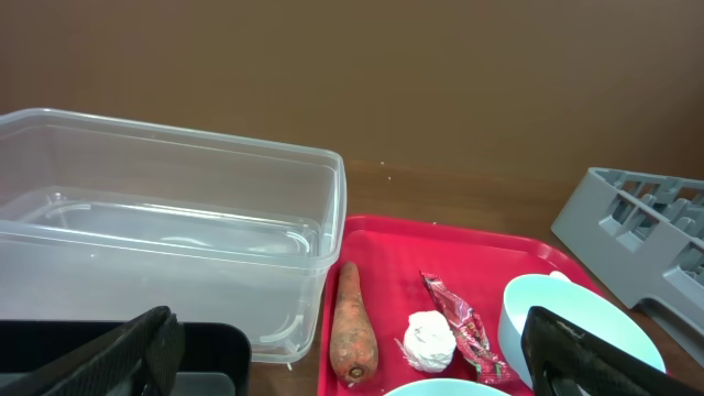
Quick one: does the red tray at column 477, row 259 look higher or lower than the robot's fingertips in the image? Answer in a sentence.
The red tray at column 477, row 259 is higher in the image.
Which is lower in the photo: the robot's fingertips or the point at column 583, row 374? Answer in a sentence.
In the photo, the point at column 583, row 374 appears lower than the robot's fingertips.
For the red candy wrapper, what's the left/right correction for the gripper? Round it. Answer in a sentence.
To be in line with the red candy wrapper, the fingertips should slide 11 centimeters right.
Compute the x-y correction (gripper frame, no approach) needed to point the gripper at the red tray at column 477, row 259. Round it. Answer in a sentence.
The alignment correction needed for the red tray at column 477, row 259 in the gripper's frame is 15 centimeters right and 18 centimeters down.
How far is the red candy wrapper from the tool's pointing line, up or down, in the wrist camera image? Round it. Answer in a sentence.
In the wrist view, the vertical jog that puts the tool tip in line with the red candy wrapper is 16 centimeters down.
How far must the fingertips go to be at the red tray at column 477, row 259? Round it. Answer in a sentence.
The distance from the fingertips to the red tray is 37 centimeters.
